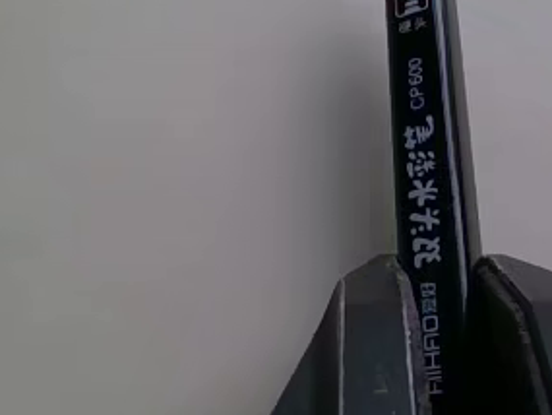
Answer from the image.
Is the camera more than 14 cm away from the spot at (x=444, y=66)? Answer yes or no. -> No.
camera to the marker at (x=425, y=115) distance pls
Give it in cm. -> 10.2 cm.
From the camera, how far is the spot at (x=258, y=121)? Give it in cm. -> 12.2 cm.
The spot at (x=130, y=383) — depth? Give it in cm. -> 10.3 cm.
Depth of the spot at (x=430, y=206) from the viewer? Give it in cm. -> 9.6 cm.
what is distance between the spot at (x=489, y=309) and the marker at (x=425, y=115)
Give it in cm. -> 3.0 cm.
